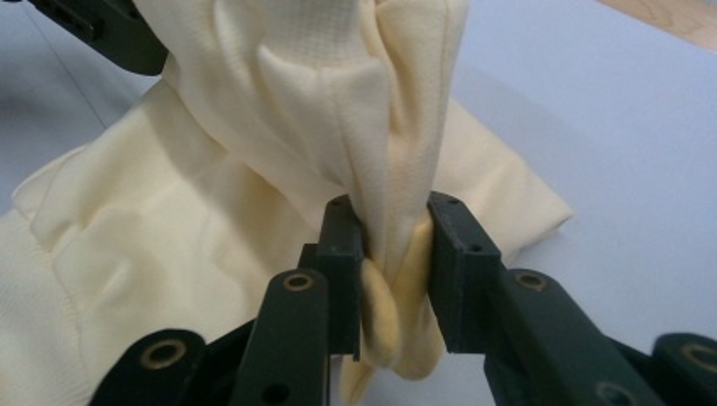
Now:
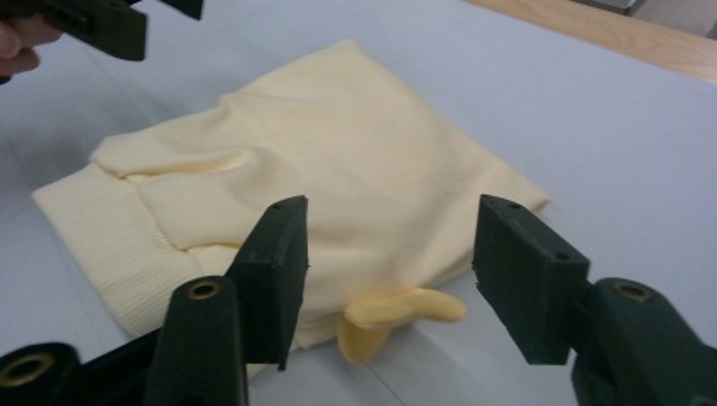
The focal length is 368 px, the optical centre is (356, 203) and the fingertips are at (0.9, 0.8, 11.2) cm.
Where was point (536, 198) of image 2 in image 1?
[556, 210]
